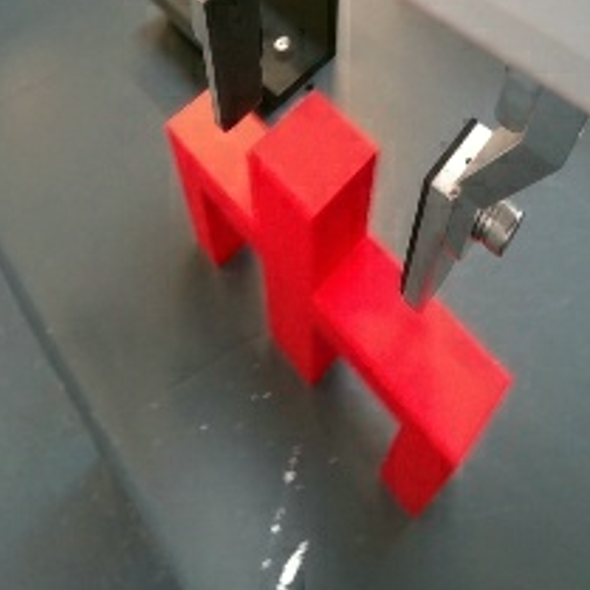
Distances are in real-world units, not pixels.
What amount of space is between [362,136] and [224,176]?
2.53 inches

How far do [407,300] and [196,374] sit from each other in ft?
0.383

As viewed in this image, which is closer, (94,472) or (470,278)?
(94,472)

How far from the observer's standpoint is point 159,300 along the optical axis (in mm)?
237

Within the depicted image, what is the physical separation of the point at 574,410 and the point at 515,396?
0.027 m

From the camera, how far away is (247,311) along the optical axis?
0.232 meters

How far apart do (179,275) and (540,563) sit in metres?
0.198

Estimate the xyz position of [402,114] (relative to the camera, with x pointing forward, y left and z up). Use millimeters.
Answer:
(284, -70, 89)

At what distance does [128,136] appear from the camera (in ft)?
0.934

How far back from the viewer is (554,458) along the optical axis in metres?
0.198

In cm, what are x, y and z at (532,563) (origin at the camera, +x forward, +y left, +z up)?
(18.3, -9.8, -8.3)

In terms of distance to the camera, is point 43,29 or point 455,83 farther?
point 43,29

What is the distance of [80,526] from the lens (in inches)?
7.17

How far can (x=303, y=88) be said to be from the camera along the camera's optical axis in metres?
0.297

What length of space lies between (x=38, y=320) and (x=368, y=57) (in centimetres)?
24.3

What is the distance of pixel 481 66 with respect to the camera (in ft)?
0.981

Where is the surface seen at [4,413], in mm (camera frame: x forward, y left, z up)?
(201, 132, -40)

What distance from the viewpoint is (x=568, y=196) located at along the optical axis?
0.833 ft

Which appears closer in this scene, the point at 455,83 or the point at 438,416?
the point at 438,416

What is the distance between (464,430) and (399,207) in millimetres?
137

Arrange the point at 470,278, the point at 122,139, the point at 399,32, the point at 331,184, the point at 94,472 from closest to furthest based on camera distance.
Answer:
the point at 331,184, the point at 94,472, the point at 470,278, the point at 122,139, the point at 399,32

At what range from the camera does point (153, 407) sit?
0.214m

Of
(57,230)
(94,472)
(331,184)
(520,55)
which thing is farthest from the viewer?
(57,230)
